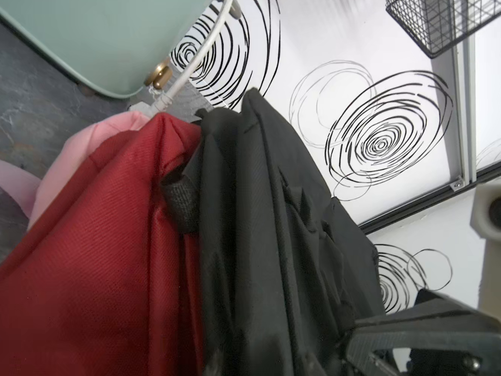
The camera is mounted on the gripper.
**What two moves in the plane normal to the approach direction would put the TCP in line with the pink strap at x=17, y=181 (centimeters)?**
left by 16 centimetres, up by 3 centimetres

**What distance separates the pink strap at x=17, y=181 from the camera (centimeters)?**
approx. 16 centimetres

